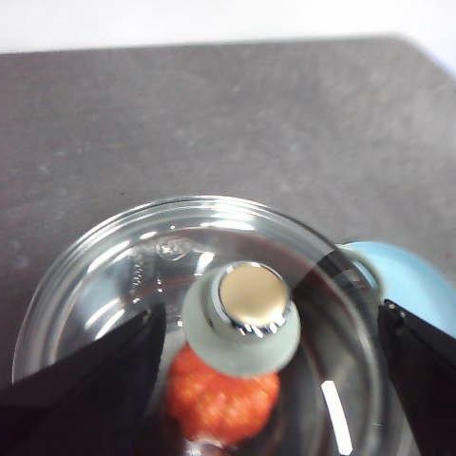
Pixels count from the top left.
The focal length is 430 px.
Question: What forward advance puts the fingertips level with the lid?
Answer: around 10.6 cm

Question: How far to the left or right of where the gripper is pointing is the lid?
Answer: 0.8 cm to the right

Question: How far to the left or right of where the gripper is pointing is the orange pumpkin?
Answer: 3.2 cm to the left

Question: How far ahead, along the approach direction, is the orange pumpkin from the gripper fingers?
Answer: around 9.8 cm

